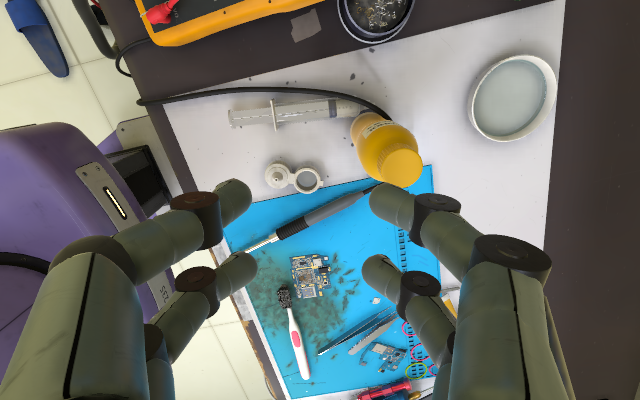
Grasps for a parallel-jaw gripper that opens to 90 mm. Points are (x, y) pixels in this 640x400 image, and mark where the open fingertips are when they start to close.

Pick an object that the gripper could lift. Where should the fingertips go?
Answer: [[489, 142], [520, 51]]

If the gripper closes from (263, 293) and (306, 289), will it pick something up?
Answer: Yes

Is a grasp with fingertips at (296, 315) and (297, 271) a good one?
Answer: No

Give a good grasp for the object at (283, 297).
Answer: [[272, 295], [299, 292]]

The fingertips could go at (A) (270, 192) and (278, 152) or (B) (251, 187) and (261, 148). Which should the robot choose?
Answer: A

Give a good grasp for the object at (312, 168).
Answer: [[290, 196], [298, 154]]

